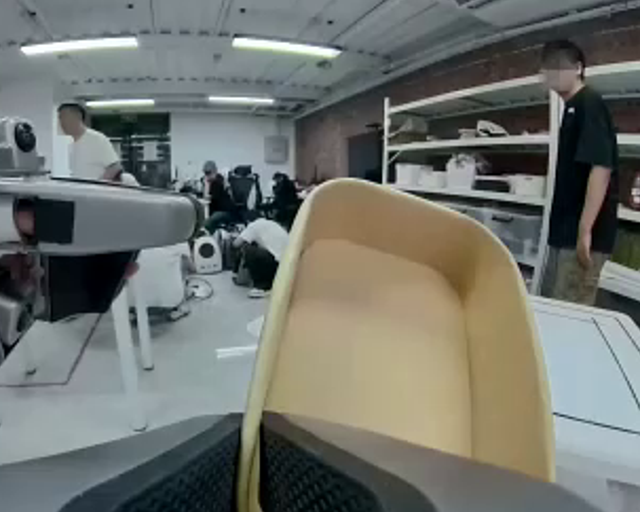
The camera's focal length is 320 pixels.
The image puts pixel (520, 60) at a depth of two hundred eighty-four centimetres.
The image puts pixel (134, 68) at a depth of four hundred twenty-seven centimetres.
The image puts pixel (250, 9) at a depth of three hundred one centimetres.
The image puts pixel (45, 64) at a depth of three hundred twenty-four centimetres.
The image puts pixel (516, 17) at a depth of two hundred forty-eight centimetres.
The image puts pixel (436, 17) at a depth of three hundred twenty-seven centimetres.
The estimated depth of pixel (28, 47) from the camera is two hundred seven centimetres.
